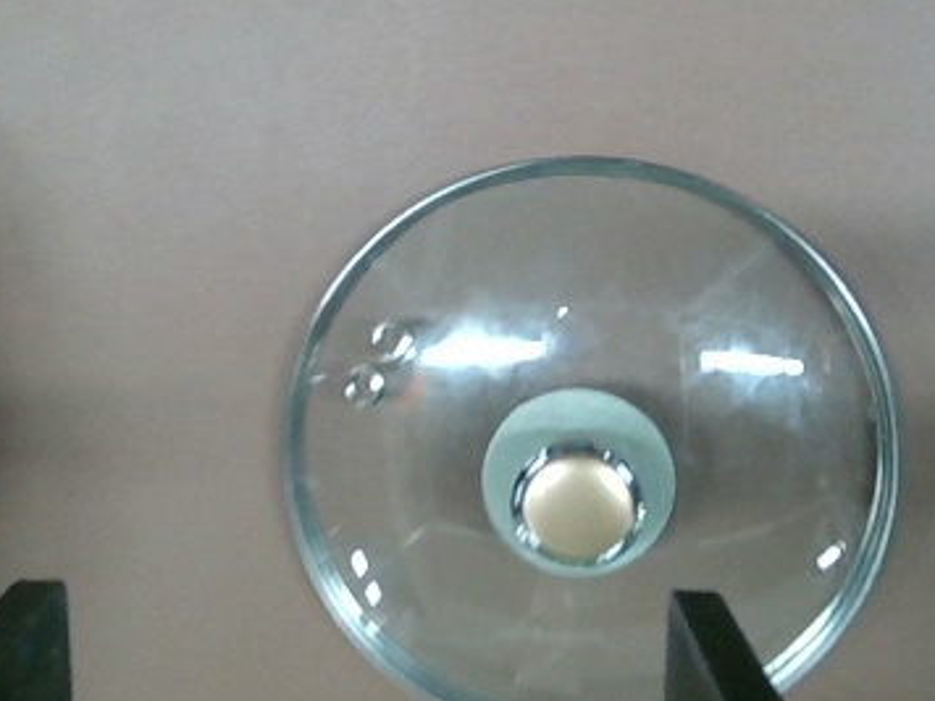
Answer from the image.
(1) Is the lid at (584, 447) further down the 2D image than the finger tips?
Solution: No
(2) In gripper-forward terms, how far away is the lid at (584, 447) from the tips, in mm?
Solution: Approx. 189 millimeters
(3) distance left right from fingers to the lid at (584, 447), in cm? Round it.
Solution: 6 centimeters right
